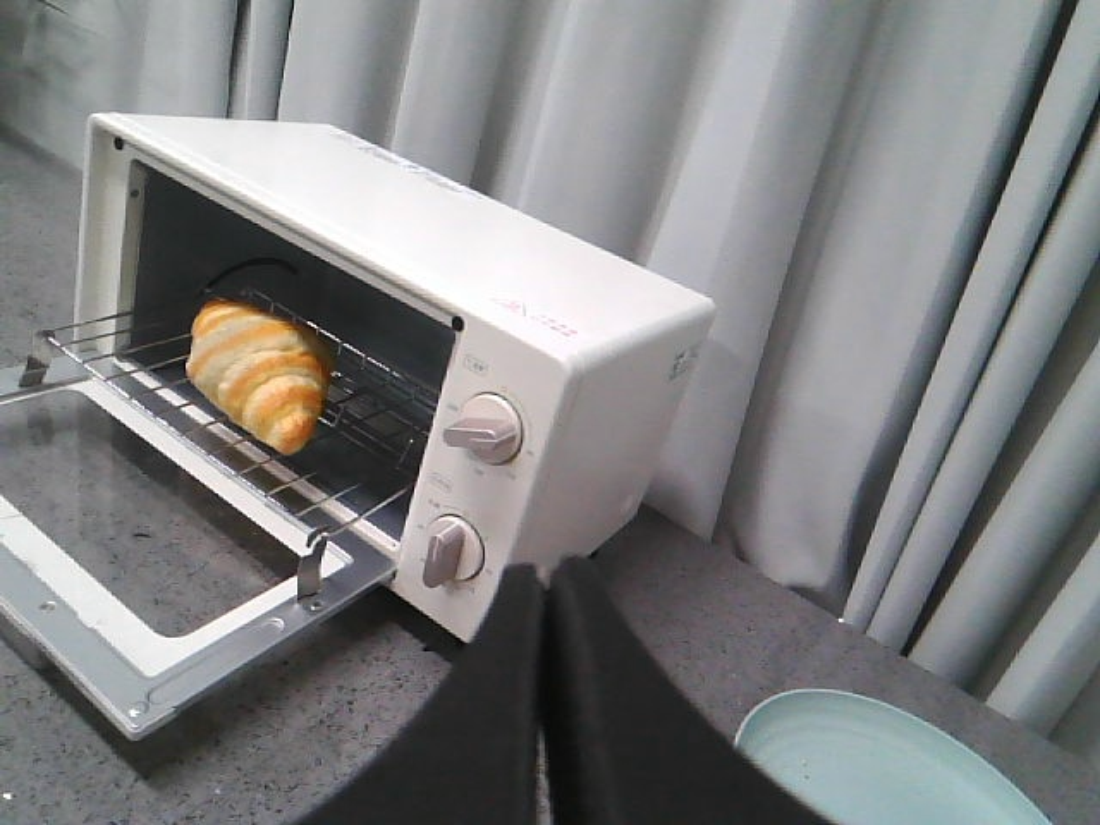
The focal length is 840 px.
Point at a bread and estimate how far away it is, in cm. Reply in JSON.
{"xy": [262, 368], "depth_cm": 48.9}
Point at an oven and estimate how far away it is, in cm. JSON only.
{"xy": [513, 361], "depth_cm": 41.3}
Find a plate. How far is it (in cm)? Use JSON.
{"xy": [856, 757], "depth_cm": 50.7}
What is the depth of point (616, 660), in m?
0.09
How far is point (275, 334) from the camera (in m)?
0.50
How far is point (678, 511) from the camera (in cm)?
70.9
